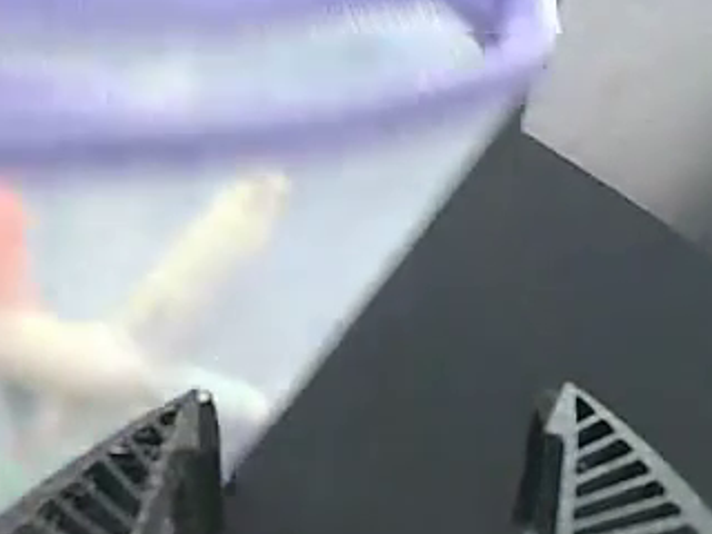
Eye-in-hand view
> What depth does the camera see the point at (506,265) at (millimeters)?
Close to 453mm.
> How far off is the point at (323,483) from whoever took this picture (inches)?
The depth is 13.1in.
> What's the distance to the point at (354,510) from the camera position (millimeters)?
Around 329mm.
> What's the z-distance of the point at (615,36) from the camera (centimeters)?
64.6cm or so.
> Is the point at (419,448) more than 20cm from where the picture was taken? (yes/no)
Yes.
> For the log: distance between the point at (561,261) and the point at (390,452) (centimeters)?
I'd say 15.7cm.
